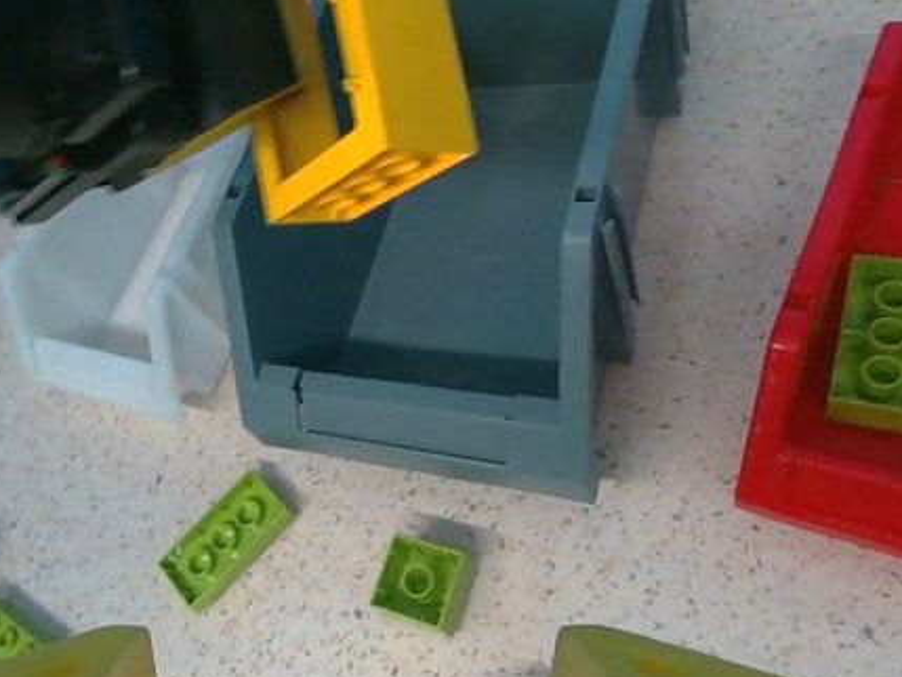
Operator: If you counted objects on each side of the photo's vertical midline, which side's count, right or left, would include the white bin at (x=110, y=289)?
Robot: Left.
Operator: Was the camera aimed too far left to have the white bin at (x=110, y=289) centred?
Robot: No.
